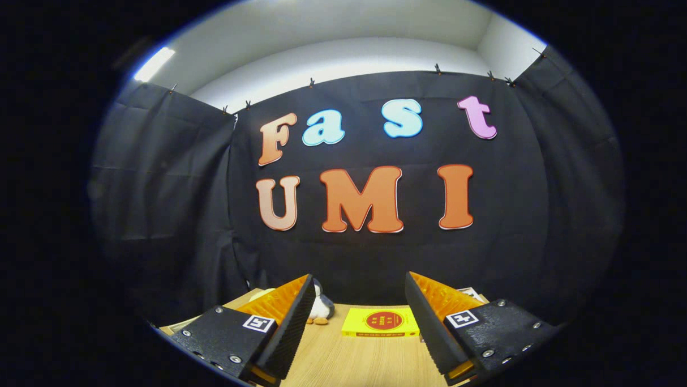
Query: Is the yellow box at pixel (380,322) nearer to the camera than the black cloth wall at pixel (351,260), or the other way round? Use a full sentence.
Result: Comparing how far the black cloth wall at pixel (351,260) and the yellow box at pixel (380,322) are from the camera, the nearer is the yellow box.
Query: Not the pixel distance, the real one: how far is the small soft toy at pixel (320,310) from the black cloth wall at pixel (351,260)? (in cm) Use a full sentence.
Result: The small soft toy at pixel (320,310) and the black cloth wall at pixel (351,260) are 31.0 cm apart.
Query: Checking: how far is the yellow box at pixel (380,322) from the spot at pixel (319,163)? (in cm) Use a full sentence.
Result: The spot at pixel (319,163) lies at a distance from the yellow box at pixel (380,322) of about 83.1 cm.
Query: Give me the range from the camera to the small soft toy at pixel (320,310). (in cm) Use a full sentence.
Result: The range from the camera to the small soft toy at pixel (320,310) is 53.7 cm.
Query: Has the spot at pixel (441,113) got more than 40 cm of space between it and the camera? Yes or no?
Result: yes
